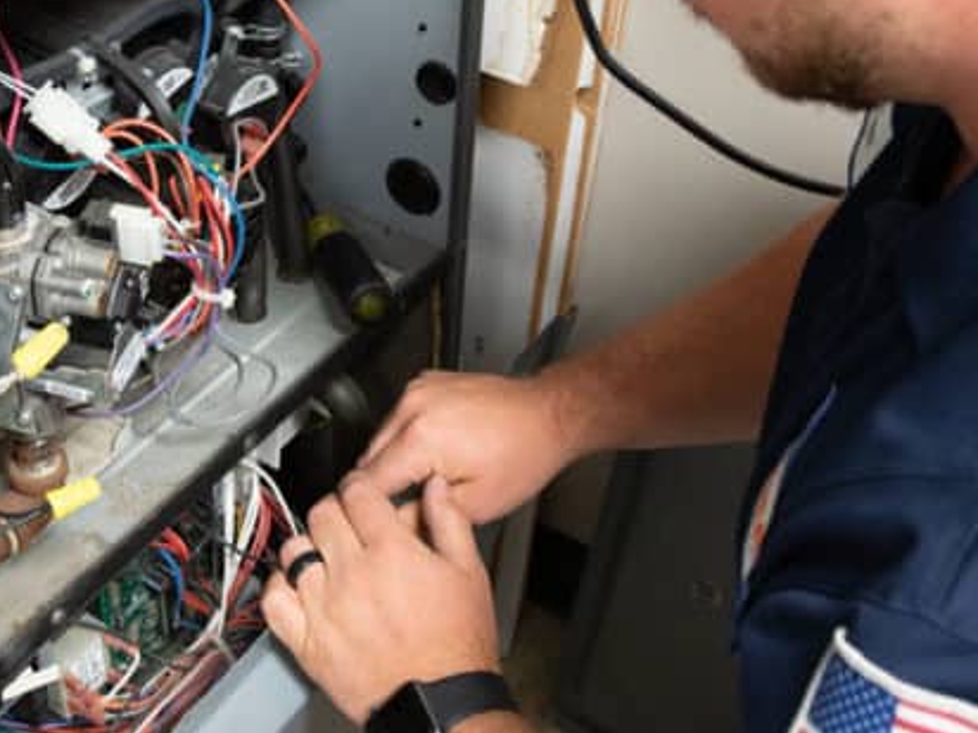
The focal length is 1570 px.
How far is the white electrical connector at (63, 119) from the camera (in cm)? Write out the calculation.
Opposite edges: (31, 92), (111, 161)
Physical size ~ 5.9 cm
Size in pixels = sqrt((111 - 31)**2 + (161 - 92)**2) = 106 px
Depth = focal length * physical size / size in pixels = 1570 * 5.9 / 106 = 87.4 cm
